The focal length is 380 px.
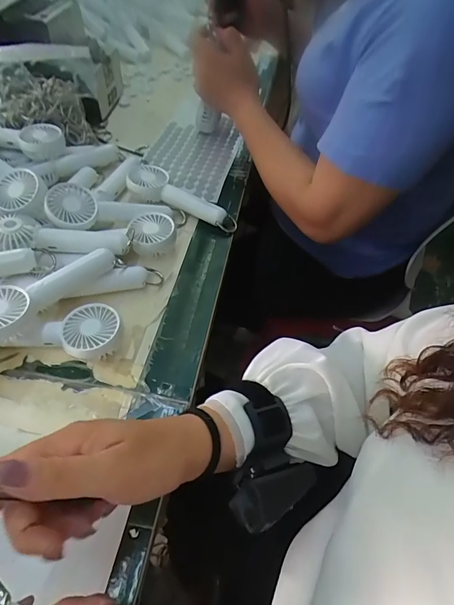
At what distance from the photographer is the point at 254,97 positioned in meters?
0.524

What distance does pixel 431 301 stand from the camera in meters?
1.458

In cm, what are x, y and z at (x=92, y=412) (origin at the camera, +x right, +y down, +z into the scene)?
(-12.1, 9.9, 34.3)

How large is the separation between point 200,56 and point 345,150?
0.264 meters

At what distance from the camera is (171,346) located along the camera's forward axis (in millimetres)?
390

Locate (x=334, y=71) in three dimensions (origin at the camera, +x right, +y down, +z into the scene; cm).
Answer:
(12.3, -26.4, 43.4)

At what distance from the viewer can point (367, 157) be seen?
15.93 inches

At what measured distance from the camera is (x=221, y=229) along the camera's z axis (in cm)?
49.5

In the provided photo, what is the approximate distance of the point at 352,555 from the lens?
220 mm

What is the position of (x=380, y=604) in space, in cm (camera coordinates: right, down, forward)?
(7.8, 15.4, 19.3)

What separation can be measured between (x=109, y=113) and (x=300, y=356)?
0.579m

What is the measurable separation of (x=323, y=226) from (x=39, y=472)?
0.405 m

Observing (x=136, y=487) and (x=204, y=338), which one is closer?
(x=136, y=487)

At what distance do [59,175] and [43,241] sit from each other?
0.517ft

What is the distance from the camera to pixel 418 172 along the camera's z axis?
1.385ft

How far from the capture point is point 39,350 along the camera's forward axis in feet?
1.235

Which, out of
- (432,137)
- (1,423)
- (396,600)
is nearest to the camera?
(396,600)

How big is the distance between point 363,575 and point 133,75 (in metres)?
0.826

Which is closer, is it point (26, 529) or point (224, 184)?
point (26, 529)

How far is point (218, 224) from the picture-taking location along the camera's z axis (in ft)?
1.617

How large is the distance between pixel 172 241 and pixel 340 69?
0.270 metres

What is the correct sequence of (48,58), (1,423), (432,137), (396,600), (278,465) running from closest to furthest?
1. (396,600)
2. (278,465)
3. (1,423)
4. (432,137)
5. (48,58)

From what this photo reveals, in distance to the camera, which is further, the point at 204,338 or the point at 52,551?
the point at 204,338
